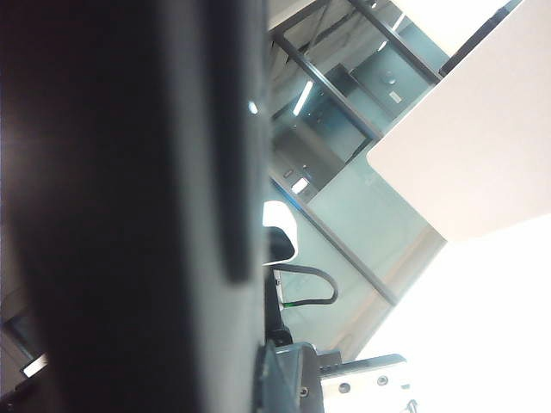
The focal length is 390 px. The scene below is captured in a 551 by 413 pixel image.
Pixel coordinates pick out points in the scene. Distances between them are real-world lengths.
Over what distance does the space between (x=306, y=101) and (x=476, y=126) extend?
10.808 feet

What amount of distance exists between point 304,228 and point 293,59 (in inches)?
67.39

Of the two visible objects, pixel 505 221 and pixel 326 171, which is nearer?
pixel 505 221

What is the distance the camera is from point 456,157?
835mm

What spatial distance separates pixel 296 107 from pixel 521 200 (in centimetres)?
326.8

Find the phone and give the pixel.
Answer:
[130, 216]

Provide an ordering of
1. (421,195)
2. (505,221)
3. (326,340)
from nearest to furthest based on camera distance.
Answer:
1. (505,221)
2. (421,195)
3. (326,340)

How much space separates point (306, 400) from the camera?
0.615ft

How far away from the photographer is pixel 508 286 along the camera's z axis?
26.33 inches

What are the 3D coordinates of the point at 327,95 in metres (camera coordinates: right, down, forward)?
(0.475, -1.110, 3.942)

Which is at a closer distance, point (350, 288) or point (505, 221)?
point (505, 221)

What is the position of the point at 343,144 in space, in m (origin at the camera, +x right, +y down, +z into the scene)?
(0.625, -0.602, 3.848)

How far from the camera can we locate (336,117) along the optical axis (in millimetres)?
3910

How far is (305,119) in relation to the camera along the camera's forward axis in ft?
12.76

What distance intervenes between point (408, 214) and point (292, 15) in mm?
2142

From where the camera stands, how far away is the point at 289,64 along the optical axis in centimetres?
399.2

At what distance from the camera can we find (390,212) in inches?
146.01

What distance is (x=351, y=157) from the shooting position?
3.83 meters
